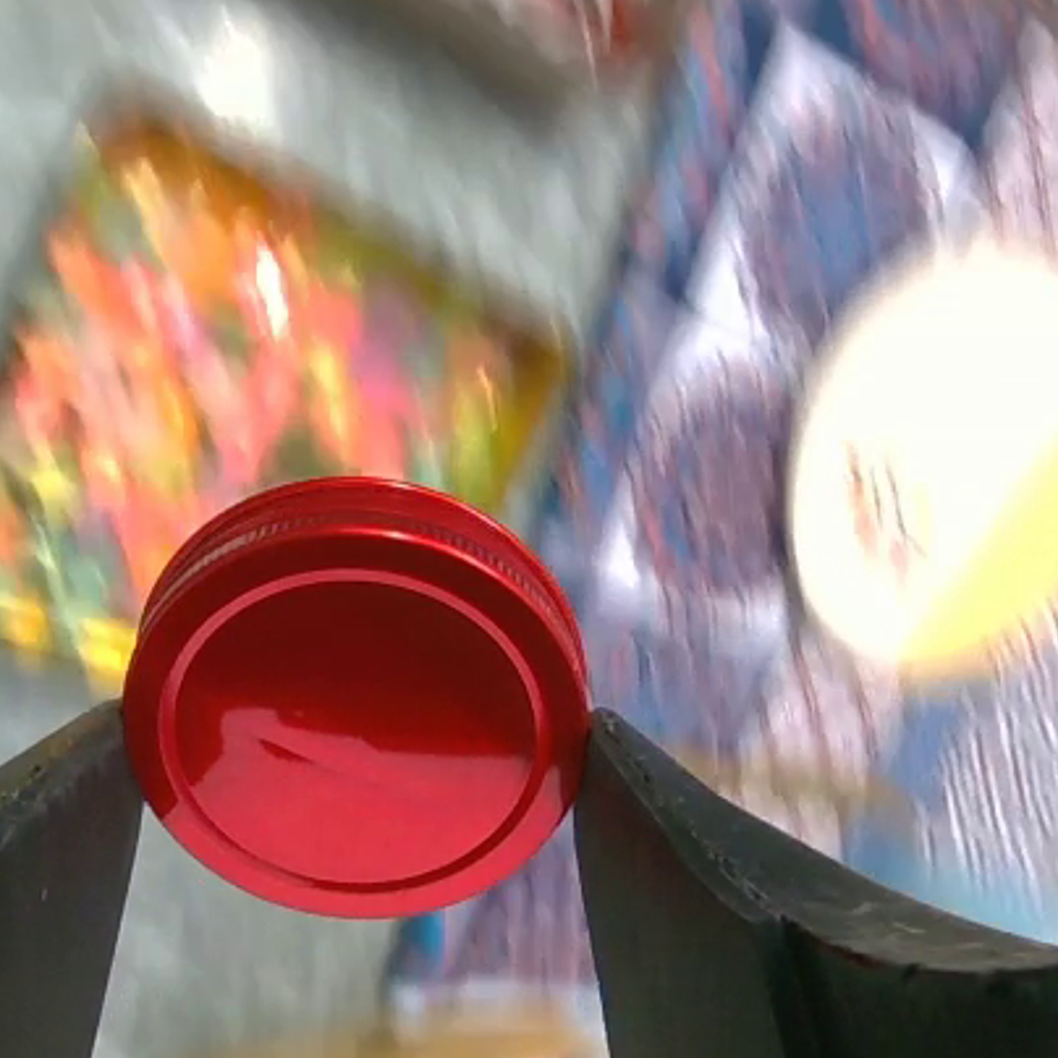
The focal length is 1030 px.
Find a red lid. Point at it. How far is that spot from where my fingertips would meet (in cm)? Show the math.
Where the fingertips would meet: pixel (355, 731), depth ≈ 14.9 cm
Red lid: pixel (357, 692), depth ≈ 13.7 cm
Ahead = object depth − fingertip depth = 13.7 − 14.9 = -1.2 cm
Right of the fingertips ≈ 0.1 cm
Down from the fingertips ≈ -0.7 cm
Total distance = √(ahead² + right² + down²) = √((-1.2)² + 0.1² + (-0.7)²) = 1.4 cm
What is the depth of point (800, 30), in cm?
40.2
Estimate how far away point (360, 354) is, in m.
0.366
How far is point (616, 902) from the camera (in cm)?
11.7
